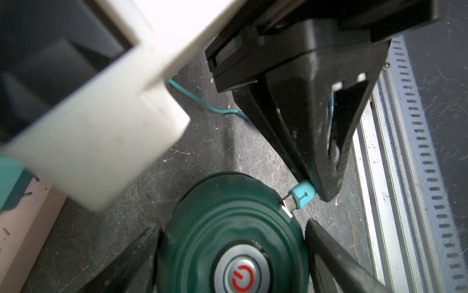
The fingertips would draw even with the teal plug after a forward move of 6 millimeters.
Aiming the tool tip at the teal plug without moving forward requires 38 millimeters to the right and 22 millimeters up.
